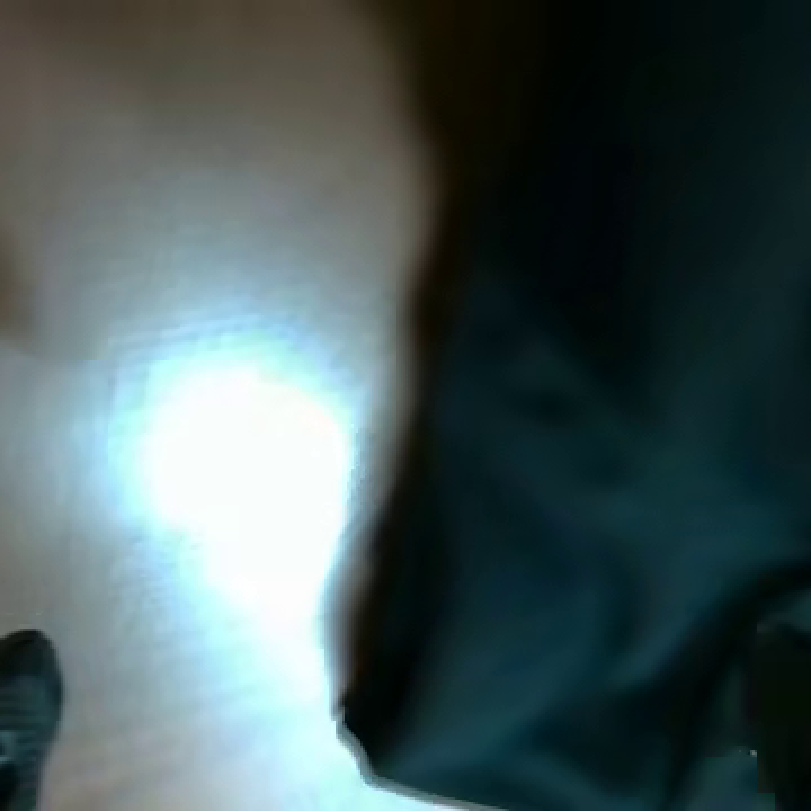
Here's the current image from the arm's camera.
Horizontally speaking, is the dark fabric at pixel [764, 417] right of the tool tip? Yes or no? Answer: Yes.
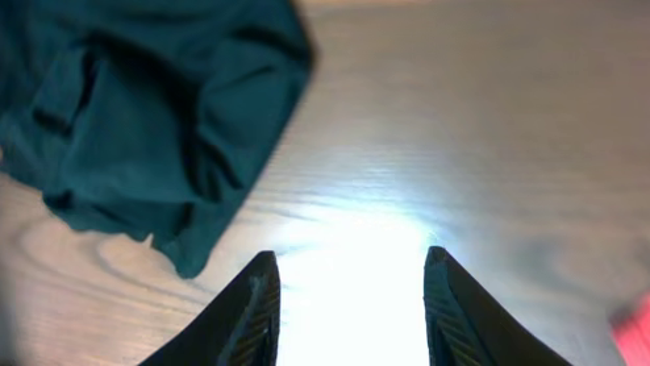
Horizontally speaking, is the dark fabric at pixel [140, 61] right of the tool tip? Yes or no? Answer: No.
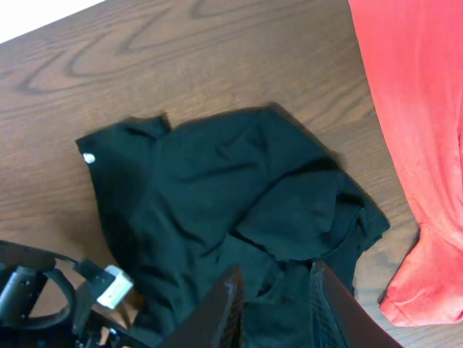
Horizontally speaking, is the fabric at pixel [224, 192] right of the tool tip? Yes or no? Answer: No.
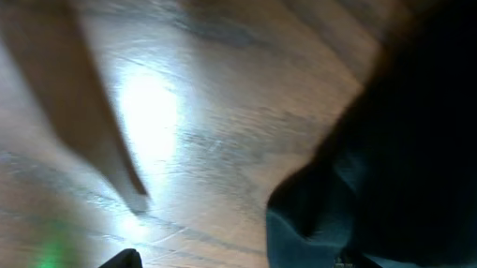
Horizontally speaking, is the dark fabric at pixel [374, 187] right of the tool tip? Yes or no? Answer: Yes.
